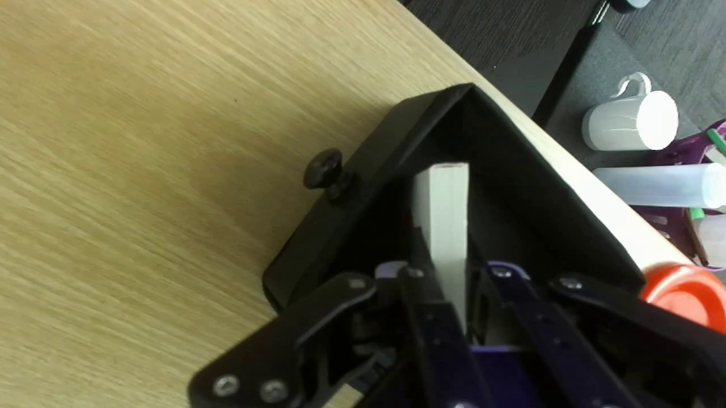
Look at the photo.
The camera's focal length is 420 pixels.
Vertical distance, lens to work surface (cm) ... 22.7
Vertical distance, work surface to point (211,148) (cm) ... 0.0
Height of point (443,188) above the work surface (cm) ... 10.5
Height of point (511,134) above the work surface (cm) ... 6.5
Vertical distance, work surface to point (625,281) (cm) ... 5.9
